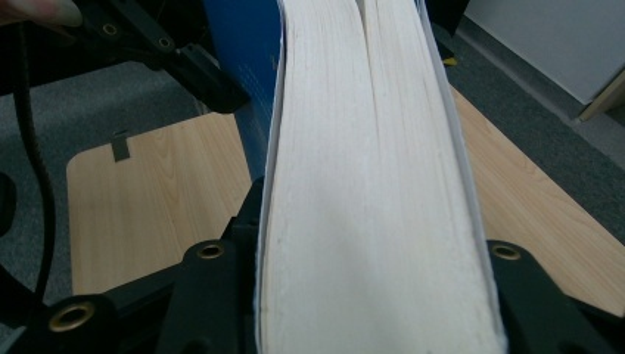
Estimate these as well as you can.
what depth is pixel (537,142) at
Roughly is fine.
approximately 125 cm

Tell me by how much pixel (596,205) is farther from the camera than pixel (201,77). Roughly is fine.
approximately 92 cm

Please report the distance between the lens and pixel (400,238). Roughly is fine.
approximately 6 cm

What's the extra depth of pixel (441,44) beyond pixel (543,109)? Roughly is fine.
approximately 23 cm

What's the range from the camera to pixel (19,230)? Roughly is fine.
approximately 106 cm

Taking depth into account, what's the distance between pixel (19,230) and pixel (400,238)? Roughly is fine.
approximately 142 cm

